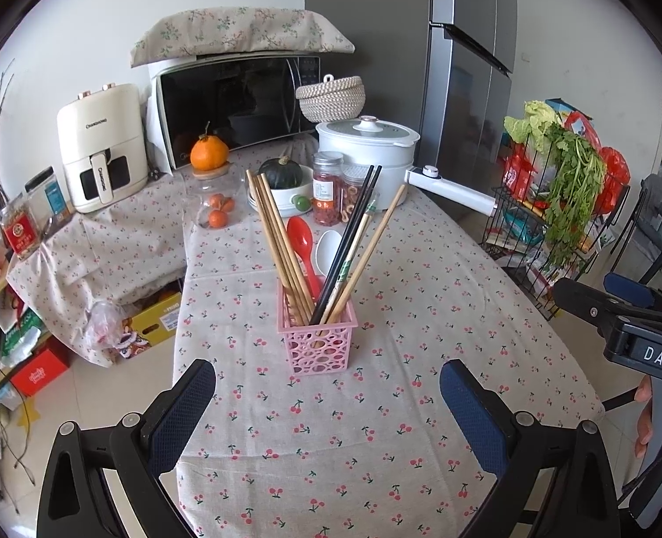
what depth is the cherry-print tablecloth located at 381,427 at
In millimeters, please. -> ~261 millimeters.
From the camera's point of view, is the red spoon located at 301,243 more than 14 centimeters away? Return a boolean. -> True
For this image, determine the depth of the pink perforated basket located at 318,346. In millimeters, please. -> ~275 millimeters.
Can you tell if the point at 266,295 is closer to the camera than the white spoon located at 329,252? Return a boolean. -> False
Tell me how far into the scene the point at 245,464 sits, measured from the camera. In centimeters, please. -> ~22 centimeters.
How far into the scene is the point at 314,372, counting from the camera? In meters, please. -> ~0.31 meters.
